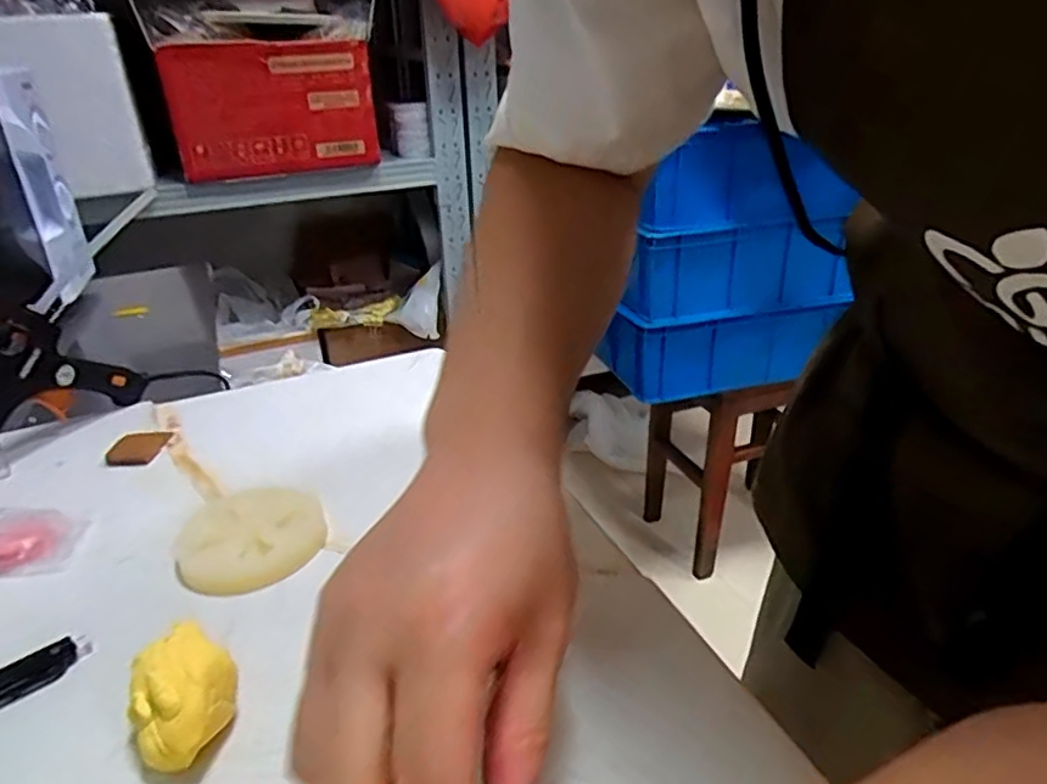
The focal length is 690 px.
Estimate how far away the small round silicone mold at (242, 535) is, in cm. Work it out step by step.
Edge pixels: (175, 562), (325, 516)
Physical span ≈ 8.9 cm
Span in the image = √((325 − 175)² + (562 − 516)²) = 157 px
Distance from the camera = focal length × physical span ÷ span in the image = 690 × 8.9 ÷ 157 = 39.1 cm
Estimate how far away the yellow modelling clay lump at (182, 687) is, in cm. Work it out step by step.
Edge pixels: (180, 621), (180, 772)
Physical span ≈ 6.2 cm
Span in the image = 772 − 621 = 151 px
Distance from the camera = focal length × physical span ÷ span in the image = 690 × 6.2 ÷ 151 = 28.3 cm
